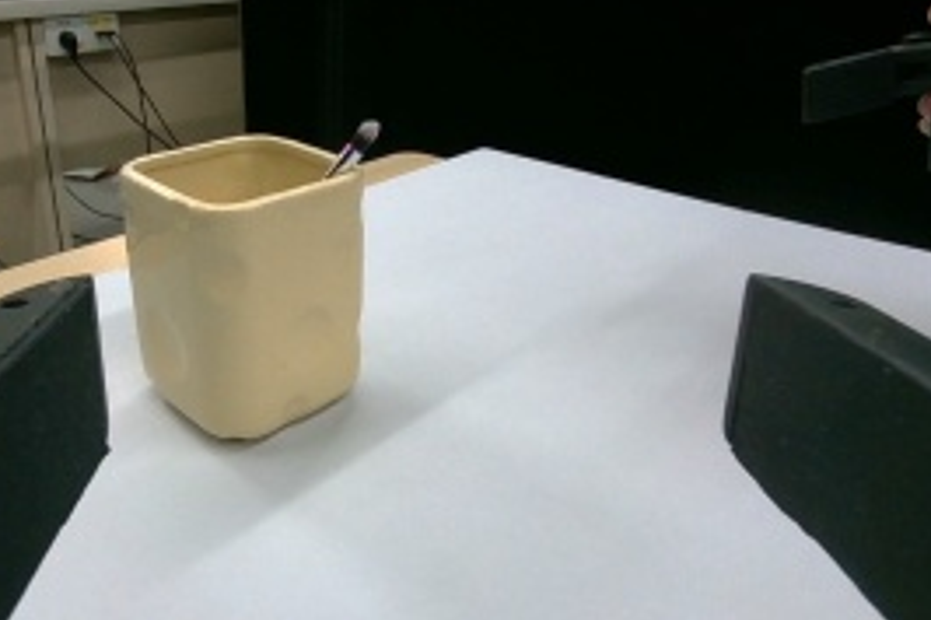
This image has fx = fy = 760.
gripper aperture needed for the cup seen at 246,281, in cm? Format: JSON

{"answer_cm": 9.7}

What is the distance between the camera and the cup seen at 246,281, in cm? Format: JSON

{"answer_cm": 28.6}

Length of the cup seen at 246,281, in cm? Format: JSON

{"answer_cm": 13.8}

